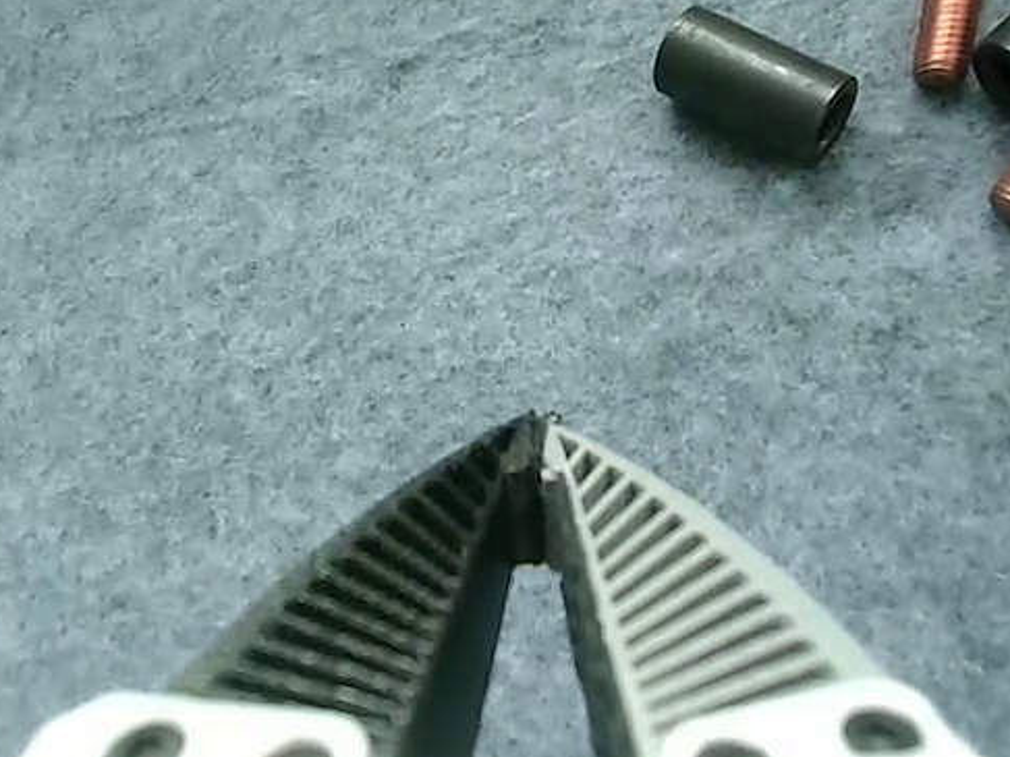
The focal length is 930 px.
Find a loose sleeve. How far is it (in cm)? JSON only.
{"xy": [753, 83], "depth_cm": 16.9}
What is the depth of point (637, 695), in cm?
8.3
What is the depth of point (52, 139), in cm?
22.6
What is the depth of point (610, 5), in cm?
19.8
